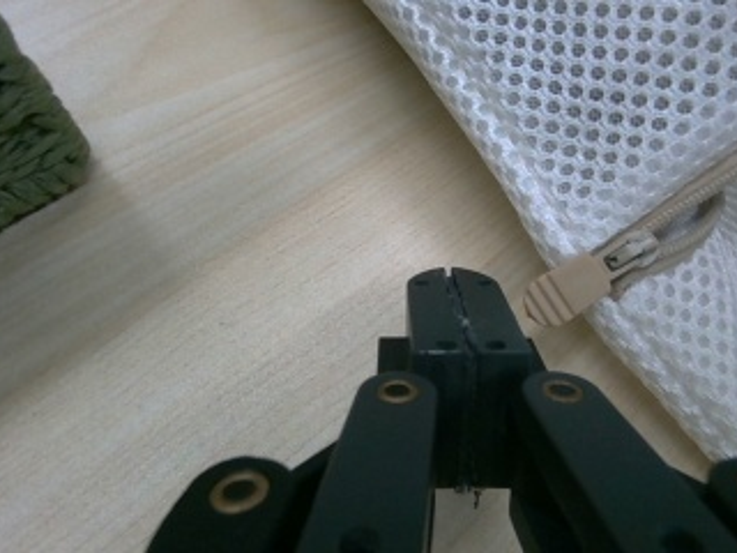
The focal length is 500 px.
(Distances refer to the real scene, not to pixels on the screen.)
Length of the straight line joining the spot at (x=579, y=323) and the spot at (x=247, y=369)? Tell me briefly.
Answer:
0.076m or so.
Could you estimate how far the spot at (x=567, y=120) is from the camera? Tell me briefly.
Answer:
That's 0.098m.
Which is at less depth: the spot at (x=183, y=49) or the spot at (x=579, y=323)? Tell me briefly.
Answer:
Closer: the spot at (x=579, y=323)
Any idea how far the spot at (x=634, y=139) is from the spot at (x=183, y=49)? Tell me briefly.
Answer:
About 0.121m, straight-line.
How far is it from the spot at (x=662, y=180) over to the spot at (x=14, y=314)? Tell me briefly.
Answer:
Approximately 0.133m.
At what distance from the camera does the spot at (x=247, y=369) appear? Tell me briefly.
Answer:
Somewhere near 0.107m.
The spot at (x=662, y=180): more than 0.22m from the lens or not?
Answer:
No.
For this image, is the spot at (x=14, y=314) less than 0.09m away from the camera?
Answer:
No.
